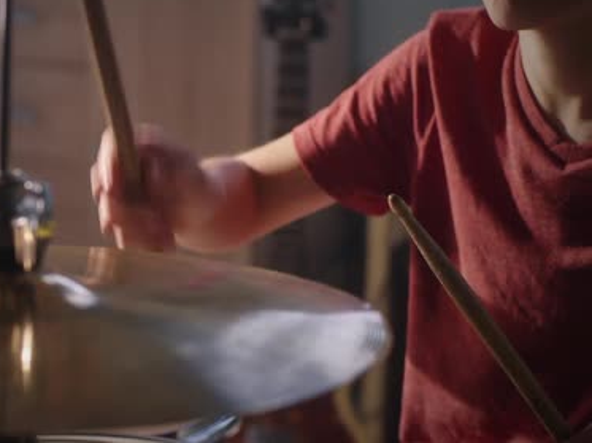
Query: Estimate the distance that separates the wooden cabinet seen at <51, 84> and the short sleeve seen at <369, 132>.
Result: around 1.80 m
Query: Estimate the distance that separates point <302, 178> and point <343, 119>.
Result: around 0.08 m
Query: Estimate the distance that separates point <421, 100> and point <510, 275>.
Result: around 0.23 m
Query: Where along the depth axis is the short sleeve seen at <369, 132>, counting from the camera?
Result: around 2.45 m
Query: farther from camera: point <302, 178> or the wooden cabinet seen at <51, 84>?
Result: the wooden cabinet seen at <51, 84>
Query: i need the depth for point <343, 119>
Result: around 2.47 m
